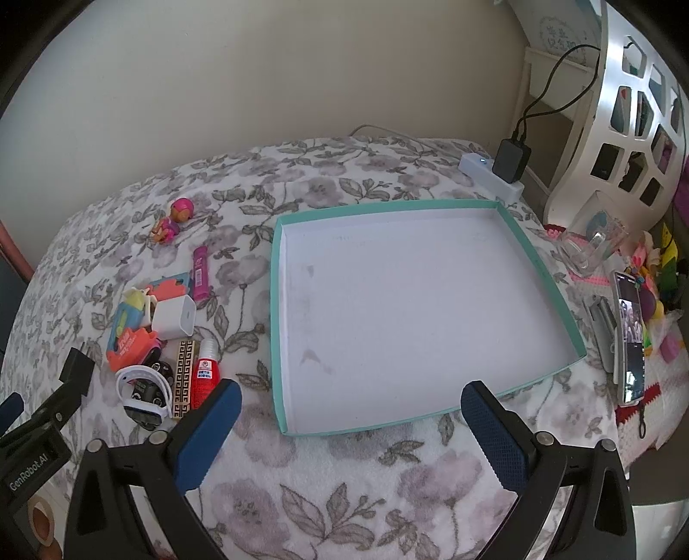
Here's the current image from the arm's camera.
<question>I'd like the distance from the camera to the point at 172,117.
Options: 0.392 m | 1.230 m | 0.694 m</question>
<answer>0.392 m</answer>
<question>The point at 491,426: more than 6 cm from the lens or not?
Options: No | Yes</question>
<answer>Yes</answer>
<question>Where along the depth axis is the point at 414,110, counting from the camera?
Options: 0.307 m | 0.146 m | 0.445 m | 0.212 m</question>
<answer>0.445 m</answer>
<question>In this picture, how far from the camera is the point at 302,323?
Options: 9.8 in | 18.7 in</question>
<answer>9.8 in</answer>
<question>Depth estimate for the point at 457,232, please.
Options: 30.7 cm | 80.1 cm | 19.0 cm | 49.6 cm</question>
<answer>30.7 cm</answer>
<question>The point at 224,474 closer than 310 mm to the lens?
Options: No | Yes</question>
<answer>Yes</answer>
